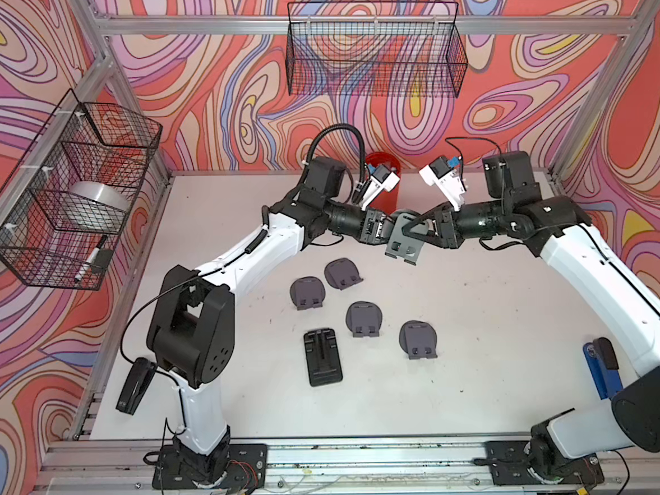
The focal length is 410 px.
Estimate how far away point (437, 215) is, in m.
0.665
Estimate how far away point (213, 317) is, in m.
0.478
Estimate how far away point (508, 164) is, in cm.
59.2
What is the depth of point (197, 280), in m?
0.511
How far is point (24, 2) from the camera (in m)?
0.724
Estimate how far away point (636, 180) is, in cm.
92.9
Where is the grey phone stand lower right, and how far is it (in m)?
(418, 339), 0.894 m
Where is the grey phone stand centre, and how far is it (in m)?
(364, 319), 0.924 m
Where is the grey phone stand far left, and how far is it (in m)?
(308, 292), 0.969 m
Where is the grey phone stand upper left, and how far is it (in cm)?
(341, 273), 99.8 cm
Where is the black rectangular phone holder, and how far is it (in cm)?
(323, 357), 85.4 cm
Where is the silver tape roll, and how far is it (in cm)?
(87, 206), 70.8 cm
